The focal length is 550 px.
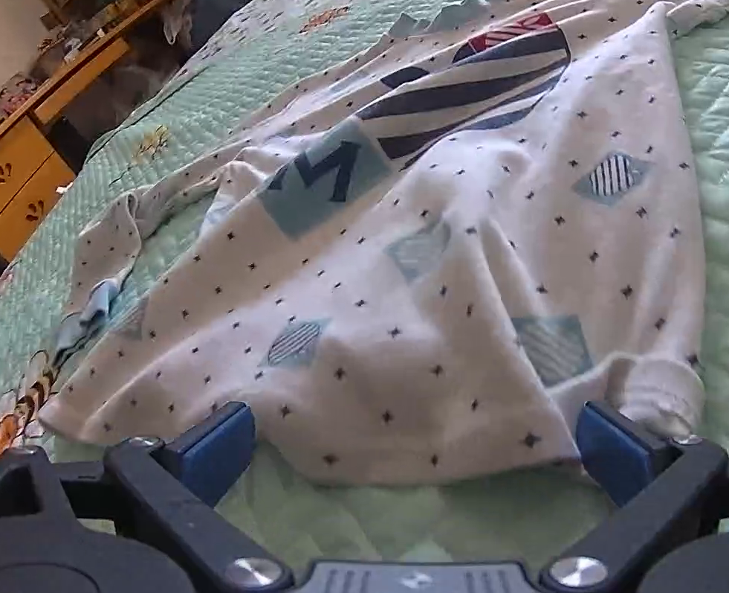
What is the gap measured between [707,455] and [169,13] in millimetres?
2544

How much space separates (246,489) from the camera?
0.199m

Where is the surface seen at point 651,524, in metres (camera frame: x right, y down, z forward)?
(0.038, 0.031, 0.063)

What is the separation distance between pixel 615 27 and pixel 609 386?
245mm

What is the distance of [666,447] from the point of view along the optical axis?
87 millimetres

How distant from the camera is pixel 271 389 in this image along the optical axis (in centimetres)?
19.3

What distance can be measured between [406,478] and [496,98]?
20.4cm

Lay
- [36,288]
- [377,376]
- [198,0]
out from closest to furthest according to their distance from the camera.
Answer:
[377,376]
[36,288]
[198,0]

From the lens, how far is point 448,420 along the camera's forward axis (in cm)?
15.8

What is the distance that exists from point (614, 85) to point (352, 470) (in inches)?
7.74

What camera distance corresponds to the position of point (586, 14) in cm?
28.8

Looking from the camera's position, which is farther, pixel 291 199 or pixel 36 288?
pixel 36 288

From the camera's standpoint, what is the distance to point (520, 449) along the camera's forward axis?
14.1 cm

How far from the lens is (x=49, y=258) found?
64.9cm

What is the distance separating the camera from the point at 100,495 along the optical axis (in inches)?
3.27

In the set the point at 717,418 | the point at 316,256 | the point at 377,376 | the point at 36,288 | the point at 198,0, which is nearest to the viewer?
the point at 717,418

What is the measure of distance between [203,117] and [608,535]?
0.679 m

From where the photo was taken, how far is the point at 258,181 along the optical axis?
0.358 meters

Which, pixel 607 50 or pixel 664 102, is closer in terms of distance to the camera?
pixel 664 102

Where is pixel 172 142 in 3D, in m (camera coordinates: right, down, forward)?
(-0.243, -0.190, 0.650)

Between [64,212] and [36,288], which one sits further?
[64,212]

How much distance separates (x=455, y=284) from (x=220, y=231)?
160 mm

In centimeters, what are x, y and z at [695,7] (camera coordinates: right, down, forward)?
(18.3, -16.3, 24.0)
